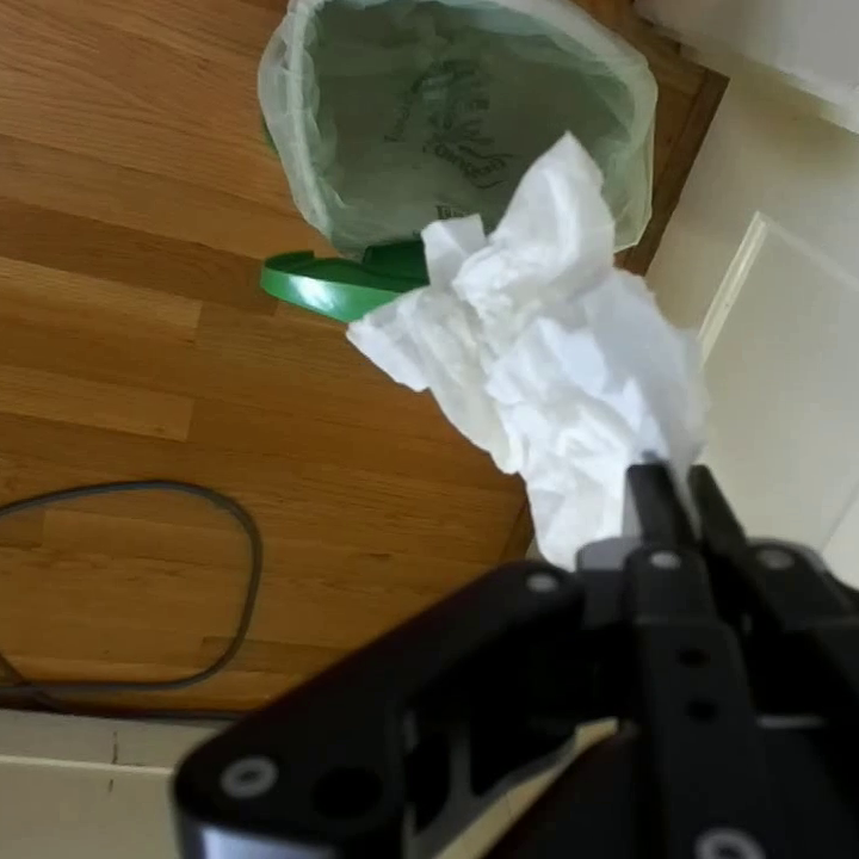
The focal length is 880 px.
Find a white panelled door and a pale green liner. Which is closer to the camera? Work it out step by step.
White panelled door: at (833, 345), depth: about 68.8 cm
Pale green liner: at (290, 112), depth: about 59.6 cm
Compare the depths: 59.6 < 68.8
Closer to the camera: pale green liner
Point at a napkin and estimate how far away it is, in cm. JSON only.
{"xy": [557, 345], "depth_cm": 17.6}
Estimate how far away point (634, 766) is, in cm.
8.6
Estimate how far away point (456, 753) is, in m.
0.105
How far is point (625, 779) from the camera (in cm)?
8.6
